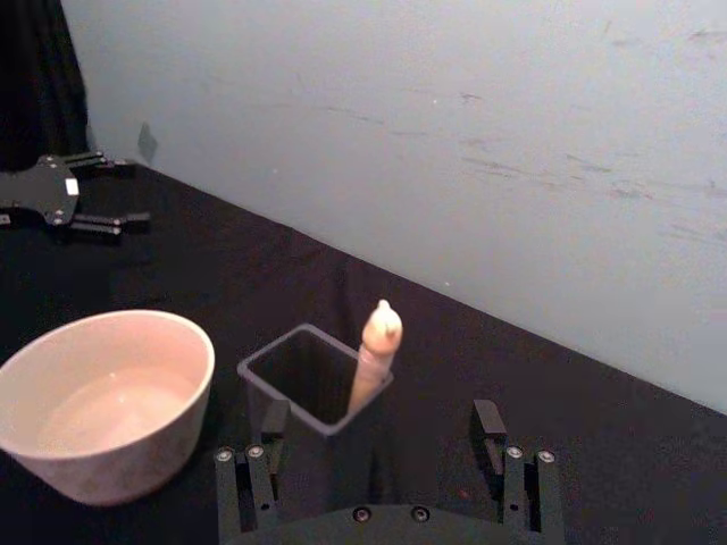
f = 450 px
* **point column 434, row 239 distance from viewpoint:** 0.513 m
* **the holder seen at column 312, row 392 distance from viewpoint:** 0.269 m
* **point column 151, row 204 distance from viewpoint:** 0.684 m
